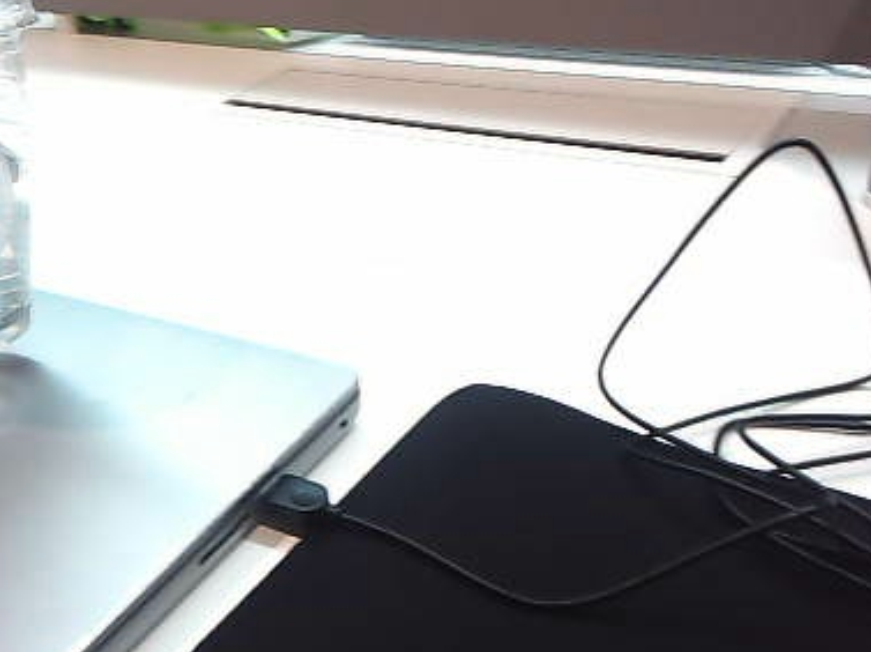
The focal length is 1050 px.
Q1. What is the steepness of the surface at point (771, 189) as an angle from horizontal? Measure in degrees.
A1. 0°.

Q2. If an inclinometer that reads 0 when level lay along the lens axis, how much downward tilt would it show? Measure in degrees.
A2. 30°.

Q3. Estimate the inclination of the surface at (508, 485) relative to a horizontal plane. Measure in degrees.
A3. 1°.

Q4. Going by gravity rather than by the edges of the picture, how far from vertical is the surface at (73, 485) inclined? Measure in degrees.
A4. 89°.

